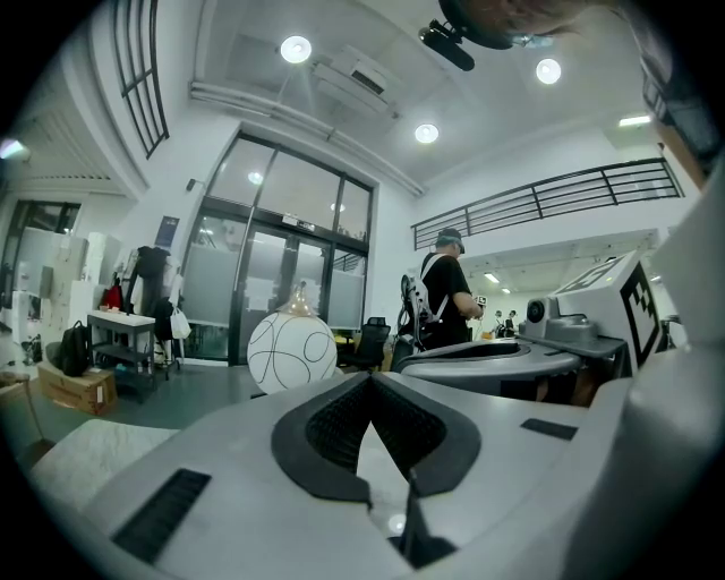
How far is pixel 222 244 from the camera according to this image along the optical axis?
2.24 metres

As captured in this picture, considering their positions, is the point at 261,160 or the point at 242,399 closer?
the point at 242,399

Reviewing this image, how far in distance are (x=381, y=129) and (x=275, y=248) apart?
335.8 cm

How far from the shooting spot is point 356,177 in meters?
3.77

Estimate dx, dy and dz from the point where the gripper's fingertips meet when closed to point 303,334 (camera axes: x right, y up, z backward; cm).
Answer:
(-8.5, -0.4, -9.2)

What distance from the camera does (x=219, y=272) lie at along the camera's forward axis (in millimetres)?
2210

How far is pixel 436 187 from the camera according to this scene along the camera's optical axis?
3.99 metres

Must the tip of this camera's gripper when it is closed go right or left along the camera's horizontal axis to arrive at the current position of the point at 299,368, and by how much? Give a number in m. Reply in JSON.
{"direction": "left", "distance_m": 0.085}

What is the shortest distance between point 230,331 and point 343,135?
166.24 inches

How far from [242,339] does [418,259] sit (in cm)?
401.4

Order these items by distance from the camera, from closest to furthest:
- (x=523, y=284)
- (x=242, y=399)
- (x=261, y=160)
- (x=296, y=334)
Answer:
(x=296, y=334) → (x=242, y=399) → (x=261, y=160) → (x=523, y=284)

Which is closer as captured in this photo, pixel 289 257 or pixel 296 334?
pixel 296 334

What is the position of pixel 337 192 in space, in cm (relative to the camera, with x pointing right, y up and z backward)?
(-64.4, 221.4, -357.6)

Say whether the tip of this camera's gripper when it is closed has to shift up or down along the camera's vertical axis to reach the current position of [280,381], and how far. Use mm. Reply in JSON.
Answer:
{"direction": "down", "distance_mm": 56}

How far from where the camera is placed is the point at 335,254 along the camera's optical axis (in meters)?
3.46

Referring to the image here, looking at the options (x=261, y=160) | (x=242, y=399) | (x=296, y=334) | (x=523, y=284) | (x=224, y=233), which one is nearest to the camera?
(x=296, y=334)

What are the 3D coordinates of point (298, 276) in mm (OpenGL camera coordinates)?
(-1209, 217, -2982)

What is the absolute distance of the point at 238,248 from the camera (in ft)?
7.85

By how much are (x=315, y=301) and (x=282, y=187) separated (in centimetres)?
234.5

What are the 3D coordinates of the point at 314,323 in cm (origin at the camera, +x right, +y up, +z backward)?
(-6.9, -4.7, -22.5)

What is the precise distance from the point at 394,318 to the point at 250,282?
2938 millimetres

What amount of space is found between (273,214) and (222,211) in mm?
874

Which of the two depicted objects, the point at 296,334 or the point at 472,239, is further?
the point at 472,239

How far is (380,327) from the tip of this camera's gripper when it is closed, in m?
2.71

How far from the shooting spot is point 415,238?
438.4 centimetres

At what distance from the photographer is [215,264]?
7.142 ft

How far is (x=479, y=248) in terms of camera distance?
2.92 meters
